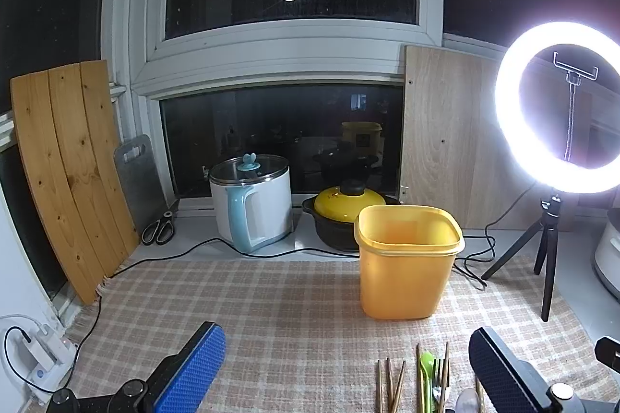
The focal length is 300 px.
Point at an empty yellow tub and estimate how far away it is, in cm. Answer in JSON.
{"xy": [406, 266], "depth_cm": 36.3}
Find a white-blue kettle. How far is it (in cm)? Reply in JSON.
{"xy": [252, 204], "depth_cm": 52.0}
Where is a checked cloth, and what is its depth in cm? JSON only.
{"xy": [271, 324], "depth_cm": 41.5}
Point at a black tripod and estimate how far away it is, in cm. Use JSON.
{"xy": [550, 247], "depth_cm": 39.8}
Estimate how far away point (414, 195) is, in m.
0.634
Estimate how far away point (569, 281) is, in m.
0.496
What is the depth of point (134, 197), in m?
0.558
